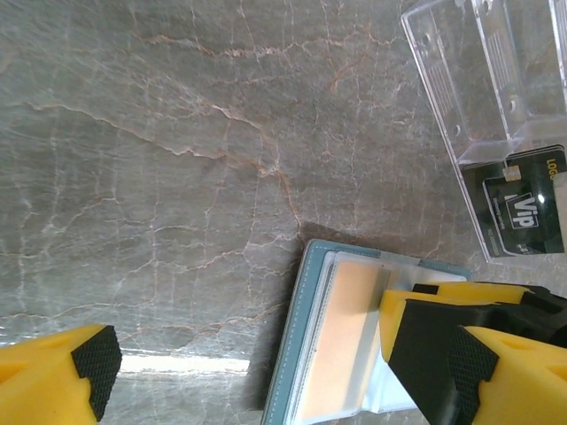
Distance of the black VIP card @ (523, 208) from the lens?
0.233 m
Tell me the distance from the camera to the surface at (394, 161).
0.206 m
Is the surface at (394, 47) further away from the camera than the surface at (440, 234)? Write 1 for yes and 0 for no.
0
So how far is the surface at (314, 278) from the black VIP card @ (523, 208)?
0.163 m
How far away does the surface at (484, 272) sit from the point where this was shot?
0.274 m
